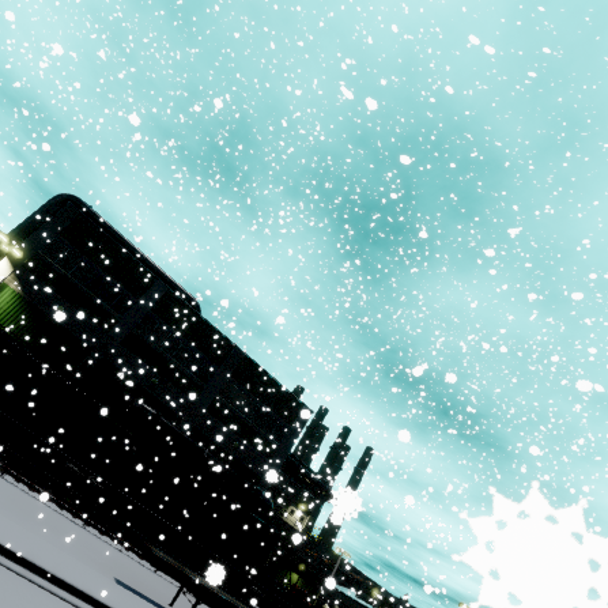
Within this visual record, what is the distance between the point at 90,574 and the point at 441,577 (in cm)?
1195

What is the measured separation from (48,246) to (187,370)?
1290 cm

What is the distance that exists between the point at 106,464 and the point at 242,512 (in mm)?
9886

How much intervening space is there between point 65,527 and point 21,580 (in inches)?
372

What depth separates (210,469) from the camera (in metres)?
30.6

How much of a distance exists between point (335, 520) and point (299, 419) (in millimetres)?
33240

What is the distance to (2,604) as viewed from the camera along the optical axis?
773 cm

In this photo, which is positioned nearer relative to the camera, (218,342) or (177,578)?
(177,578)

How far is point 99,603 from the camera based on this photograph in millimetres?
10551

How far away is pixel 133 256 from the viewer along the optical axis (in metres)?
33.2

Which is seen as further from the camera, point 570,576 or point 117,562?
point 117,562

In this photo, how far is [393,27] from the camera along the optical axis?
8.65m

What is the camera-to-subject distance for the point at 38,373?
23.1 m

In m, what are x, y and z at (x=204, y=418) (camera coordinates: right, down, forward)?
(-7.66, 8.91, 32.47)

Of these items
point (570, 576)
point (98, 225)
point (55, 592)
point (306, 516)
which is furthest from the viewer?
point (306, 516)

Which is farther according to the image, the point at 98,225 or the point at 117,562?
the point at 98,225

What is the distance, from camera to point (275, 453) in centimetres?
3486

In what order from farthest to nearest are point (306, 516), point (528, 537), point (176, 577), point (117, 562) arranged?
point (306, 516) > point (117, 562) > point (176, 577) > point (528, 537)

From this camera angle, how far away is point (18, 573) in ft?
31.3

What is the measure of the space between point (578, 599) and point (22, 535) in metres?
15.2

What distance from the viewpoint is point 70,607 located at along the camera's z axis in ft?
31.9

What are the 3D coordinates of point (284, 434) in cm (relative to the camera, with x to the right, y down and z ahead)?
(-170, 1115, 3584)

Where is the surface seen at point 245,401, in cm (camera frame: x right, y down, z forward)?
(-483, 813, 3463)
